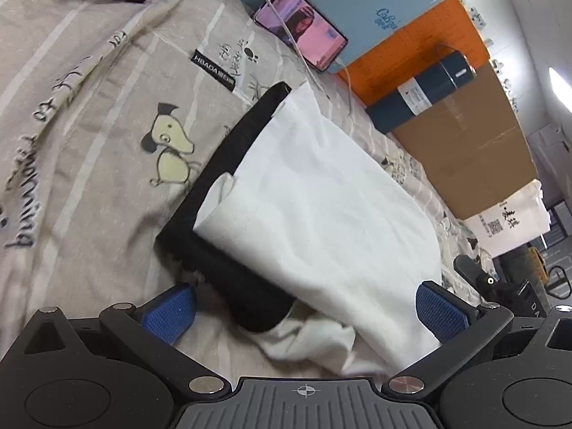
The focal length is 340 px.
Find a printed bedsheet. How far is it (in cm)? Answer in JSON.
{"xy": [55, 107], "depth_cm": 11.1}
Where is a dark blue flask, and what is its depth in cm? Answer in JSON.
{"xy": [421, 93], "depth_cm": 57.3}
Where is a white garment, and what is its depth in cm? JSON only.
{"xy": [320, 208], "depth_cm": 22.8}
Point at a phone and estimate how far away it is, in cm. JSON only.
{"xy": [300, 25], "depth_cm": 44.6}
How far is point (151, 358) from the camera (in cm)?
6.7
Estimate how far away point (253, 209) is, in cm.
16.7
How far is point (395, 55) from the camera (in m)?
0.601
